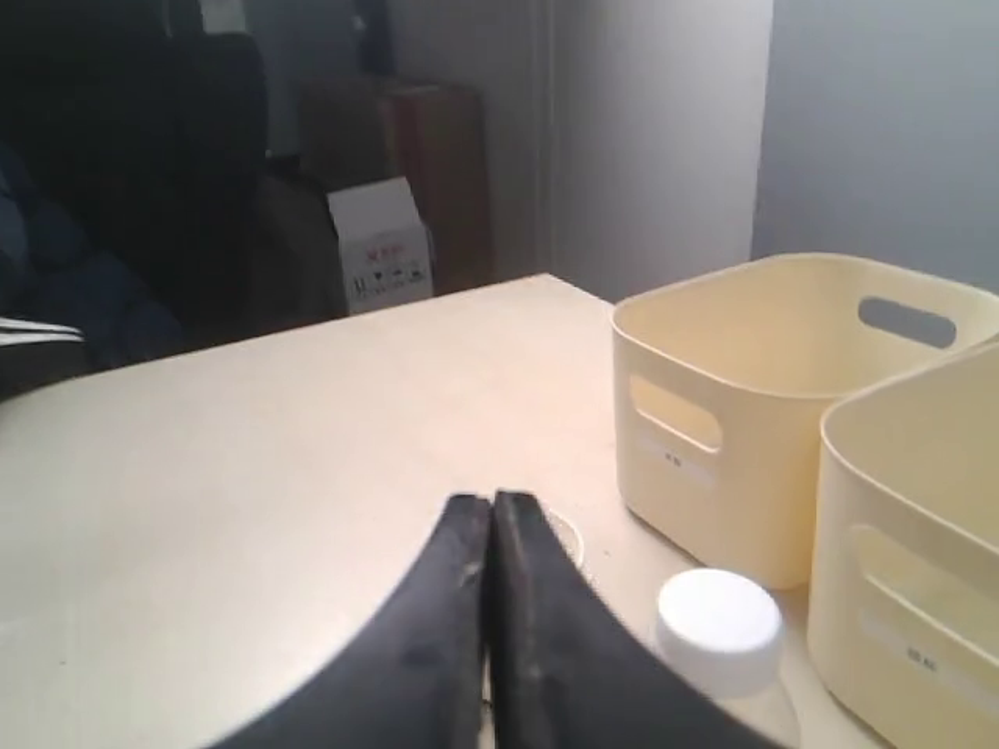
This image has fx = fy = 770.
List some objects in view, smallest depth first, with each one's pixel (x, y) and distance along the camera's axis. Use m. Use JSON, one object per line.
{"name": "white round object", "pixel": [720, 631], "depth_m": 0.242}
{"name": "beige plastic basket", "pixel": [904, 623], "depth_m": 0.340}
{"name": "beige plastic basket", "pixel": [725, 381], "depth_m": 0.422}
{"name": "brown cardboard box", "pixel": [356, 131], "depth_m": 1.983}

